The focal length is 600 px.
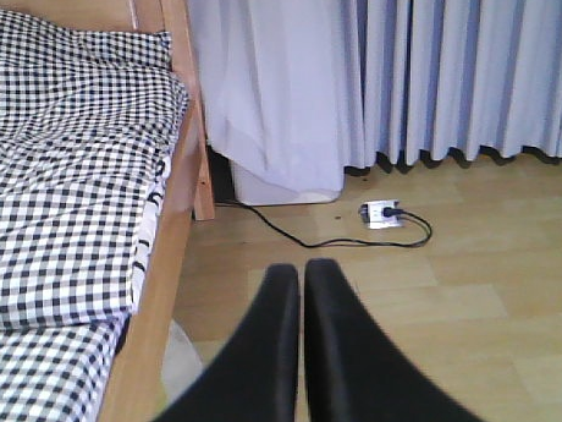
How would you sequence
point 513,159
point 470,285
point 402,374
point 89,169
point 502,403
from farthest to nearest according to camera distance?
point 513,159, point 470,285, point 502,403, point 89,169, point 402,374

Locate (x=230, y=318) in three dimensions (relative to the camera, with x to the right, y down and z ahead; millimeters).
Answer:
(-122, 259, 1513)

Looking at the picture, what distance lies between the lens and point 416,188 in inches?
77.57

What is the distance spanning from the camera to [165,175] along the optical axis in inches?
44.43

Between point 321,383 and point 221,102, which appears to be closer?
point 321,383

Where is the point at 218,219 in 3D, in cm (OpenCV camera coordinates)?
(-19.4, 2.6, 189.1)

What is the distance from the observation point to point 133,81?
1.415 meters

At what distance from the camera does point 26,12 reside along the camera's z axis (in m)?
1.536

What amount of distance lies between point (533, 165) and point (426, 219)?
51.0cm

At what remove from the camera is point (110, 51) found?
153.1 cm

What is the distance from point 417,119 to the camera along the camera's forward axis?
1944 mm

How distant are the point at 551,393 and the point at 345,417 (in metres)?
1.360

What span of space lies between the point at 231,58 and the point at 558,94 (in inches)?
41.40

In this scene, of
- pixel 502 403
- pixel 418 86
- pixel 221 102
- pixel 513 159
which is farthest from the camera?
pixel 513 159

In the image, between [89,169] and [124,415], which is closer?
[124,415]

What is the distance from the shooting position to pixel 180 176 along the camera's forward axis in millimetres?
1348

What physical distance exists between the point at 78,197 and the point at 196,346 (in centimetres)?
63.1

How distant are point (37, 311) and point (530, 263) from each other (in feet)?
4.171

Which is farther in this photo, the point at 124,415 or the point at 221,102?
the point at 221,102

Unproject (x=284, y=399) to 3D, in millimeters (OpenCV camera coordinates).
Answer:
(0, 23, 77)

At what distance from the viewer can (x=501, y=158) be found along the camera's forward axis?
2102 millimetres

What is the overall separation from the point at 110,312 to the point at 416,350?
2.640 ft

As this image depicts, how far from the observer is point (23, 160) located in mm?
1034
